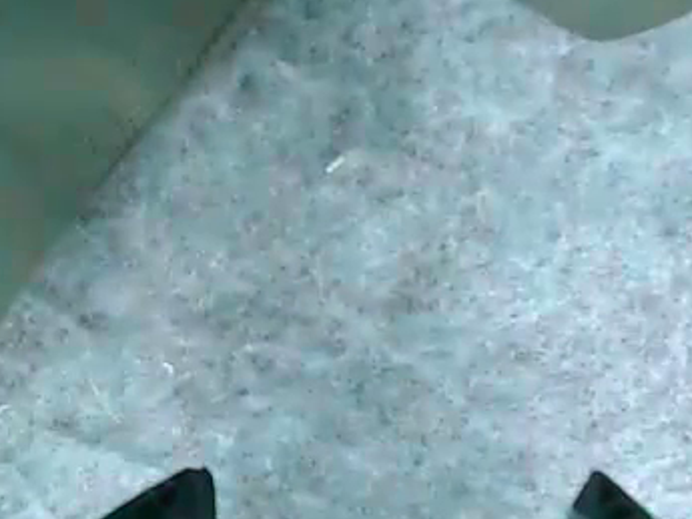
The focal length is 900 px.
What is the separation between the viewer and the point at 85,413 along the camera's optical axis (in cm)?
17.2

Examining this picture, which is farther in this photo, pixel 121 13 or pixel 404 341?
pixel 404 341

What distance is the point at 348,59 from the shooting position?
0.486ft

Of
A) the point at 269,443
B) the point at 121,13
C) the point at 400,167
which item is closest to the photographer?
the point at 121,13

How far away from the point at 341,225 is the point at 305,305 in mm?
17

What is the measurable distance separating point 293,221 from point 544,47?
49 millimetres

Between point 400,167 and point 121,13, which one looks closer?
point 121,13

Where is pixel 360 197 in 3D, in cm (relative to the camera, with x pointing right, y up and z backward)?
(0.2, 1.1, -16.0)

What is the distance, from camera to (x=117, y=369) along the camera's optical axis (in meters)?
0.17

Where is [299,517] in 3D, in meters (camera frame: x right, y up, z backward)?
(-0.010, -0.057, -0.194)

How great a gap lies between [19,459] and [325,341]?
0.218 ft

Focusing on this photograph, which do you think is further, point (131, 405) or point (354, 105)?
point (131, 405)

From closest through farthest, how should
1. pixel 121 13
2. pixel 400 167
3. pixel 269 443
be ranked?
pixel 121 13, pixel 400 167, pixel 269 443

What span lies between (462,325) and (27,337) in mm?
82

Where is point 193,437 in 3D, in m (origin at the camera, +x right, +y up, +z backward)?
(-0.031, -0.036, -0.179)

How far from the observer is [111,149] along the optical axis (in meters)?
0.15

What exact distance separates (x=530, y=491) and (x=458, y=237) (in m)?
0.07

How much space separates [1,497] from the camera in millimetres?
179

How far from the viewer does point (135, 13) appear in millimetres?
138

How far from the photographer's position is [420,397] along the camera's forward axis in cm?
18.4

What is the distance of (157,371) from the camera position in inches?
6.70

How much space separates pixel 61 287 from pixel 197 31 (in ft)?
0.17

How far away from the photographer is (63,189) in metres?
0.15
